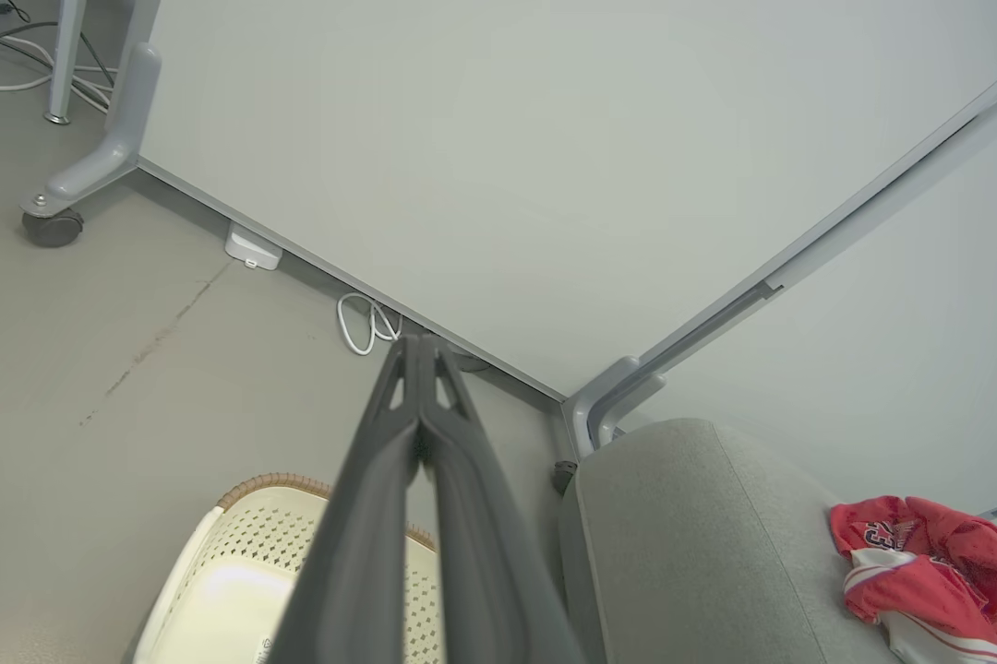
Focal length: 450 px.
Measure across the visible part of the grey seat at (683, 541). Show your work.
True size ~ 33.3 cm
Edges: (560, 541), (832, 541)
Apparent size = 832 - 560 = 272 px
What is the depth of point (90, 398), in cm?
49.7
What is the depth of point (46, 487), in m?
0.422
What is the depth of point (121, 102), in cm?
62.8
